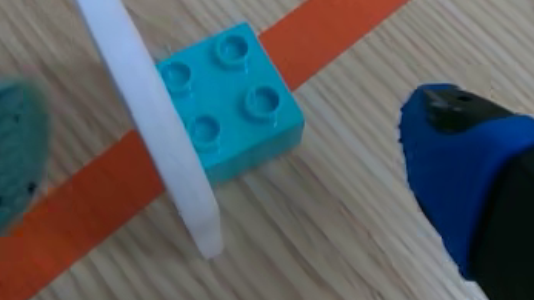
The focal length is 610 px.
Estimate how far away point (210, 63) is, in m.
0.152
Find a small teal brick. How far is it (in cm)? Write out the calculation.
Location: (234, 103)
Endpoints: (202, 40), (262, 160)
Apparent span = sqrt((262 - 202)**2 + (160 - 40)**2) = 134 px
True span ~ 3.4 cm
Distance = focal length * true span / apparent span = 610 * 3.4 / 134 = 15.5 cm
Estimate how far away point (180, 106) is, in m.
0.148
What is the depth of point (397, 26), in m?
0.180
